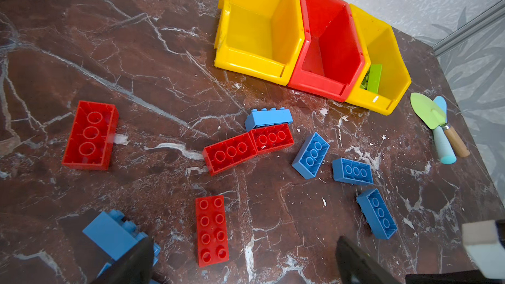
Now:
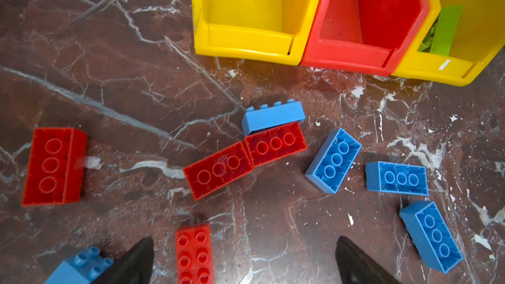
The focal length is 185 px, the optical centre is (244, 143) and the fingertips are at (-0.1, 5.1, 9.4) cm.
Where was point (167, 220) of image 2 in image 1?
[184, 193]
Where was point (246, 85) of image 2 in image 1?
[248, 95]
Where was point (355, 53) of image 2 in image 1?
[323, 83]
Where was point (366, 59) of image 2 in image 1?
[329, 88]
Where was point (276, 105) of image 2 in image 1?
[272, 109]
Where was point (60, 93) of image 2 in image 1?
[94, 79]
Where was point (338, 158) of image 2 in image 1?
[314, 152]
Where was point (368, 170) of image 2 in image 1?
[334, 165]
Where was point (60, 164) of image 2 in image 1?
[99, 133]
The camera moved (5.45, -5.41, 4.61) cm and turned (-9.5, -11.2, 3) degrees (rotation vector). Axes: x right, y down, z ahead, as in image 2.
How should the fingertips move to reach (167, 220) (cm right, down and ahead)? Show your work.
Match in image 1: (184, 193)
Lens distortion: small
Corrected for the turn = (184, 193) rotated by (9.5, 11.2, -3) degrees = (225, 162)
Shift in x = 225 - 167 = 58 px
Pixels from centre = 225 - 244 = -19 px
Depth = (focal length × move right - pixels from centre × move ahead) / shift = (185 × 5.45 - (-19) × 4.61) / 58 = (1008.25 - (-87.59)) / 58 = 1095.84 / 58 = 18.9 cm
Right of the camera ≈ -8.0 cm
Down from the camera ≈ 7.4 cm
From the fingertips = (right, down, depth) - fingertips = (-8.0, 7.4, 18.9) - (-0.1, 5.1, 9.4) = (-7.9, 2.3, 9.5) cm
If I closed now, would that point be between the fingertips? no
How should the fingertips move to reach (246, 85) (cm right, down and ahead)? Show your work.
Match in image 1: (248, 95)
Lens distortion: small
Corrected for the turn = (248, 95) rotated by (9.5, 11.2, -3) degrees = (283, 58)
Shift in x = 283 - 246 = 37 px
Pixels from centre = 283 - 244 = 39 px
Depth = (focal length × move right - pixels from centre × move ahead) / shift = (185 × 5.45 - 39 × 4.61) / 37 = (1008.25 - 179.79) / 37 = 828.46 / 37 = 22.4 cm
Right of the camera ≈ 0.3 cm
Down from the camera ≈ -6.6 cm
From the fingertips = (right, down, depth) - fingertips = (0.3, -6.6, 22.4) - (-0.1, 5.1, 9.4) = (0.4, -11.7, 13.0) cm
If I closed now, would that point be between the fingertips? no
